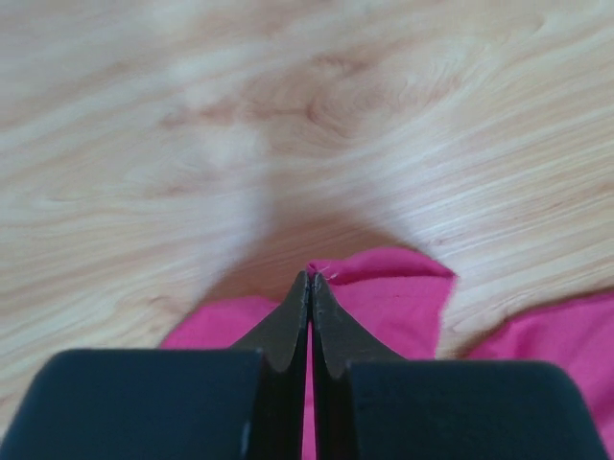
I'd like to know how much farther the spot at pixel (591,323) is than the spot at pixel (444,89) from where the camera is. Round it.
4 cm
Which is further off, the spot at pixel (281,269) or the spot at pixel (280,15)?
the spot at pixel (281,269)
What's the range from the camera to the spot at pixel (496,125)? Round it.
23 cm
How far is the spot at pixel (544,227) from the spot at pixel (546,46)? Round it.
11 cm
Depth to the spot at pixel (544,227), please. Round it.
25 cm
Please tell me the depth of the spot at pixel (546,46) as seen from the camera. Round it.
22 cm
